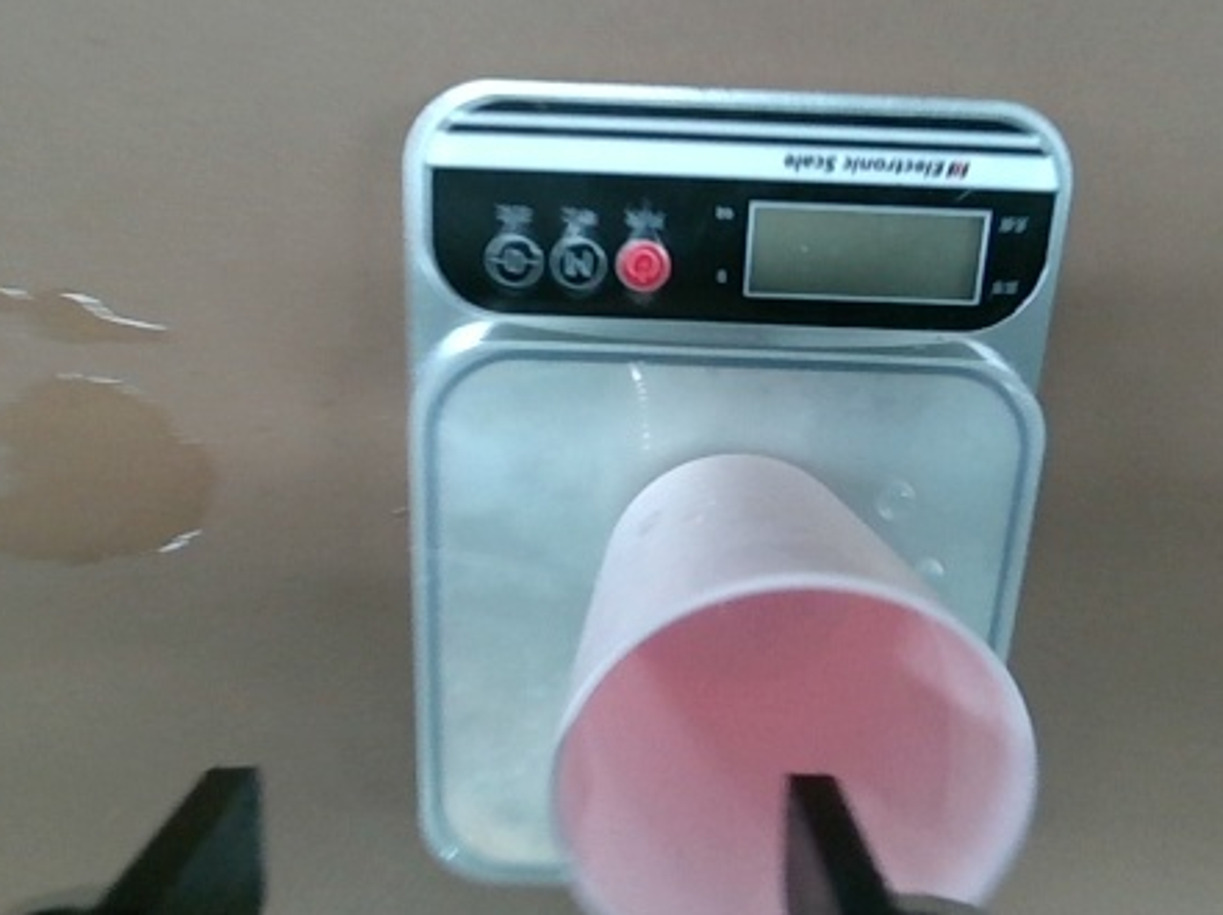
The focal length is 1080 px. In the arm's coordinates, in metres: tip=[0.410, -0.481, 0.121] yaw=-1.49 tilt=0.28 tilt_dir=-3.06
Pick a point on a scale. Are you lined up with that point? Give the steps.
Scale: at (666, 281)
Going straight down, the gripper lands at: (545, 531)
Error right in the picture ≈ 0.030 m
Error up in the picture ≈ 0.055 m
Picture right, in the arm's axes = (cos(yaw), sin(yaw)) = (cos(-1.49), sin(-1.49)) = (0.081, -0.997)
Picture up, in the arm's axes = (-sin(yaw), cos(yaw)) = (0.997, 0.081)
Move = error right · picture right + error up · picture up = 0.030 · (0.081, -0.997) + 0.055 · (0.997, 0.081) = (0.057, -0.025) m
Goal = tip + move = (0.410, -0.481) + (0.057, -0.025) = (0.467, -0.506) m
Distance to move = √(0.057² + (-0.025)²) = 0.062 m
Lined up (within 0.02 m)? 0.062 ≥ 0.02, so no
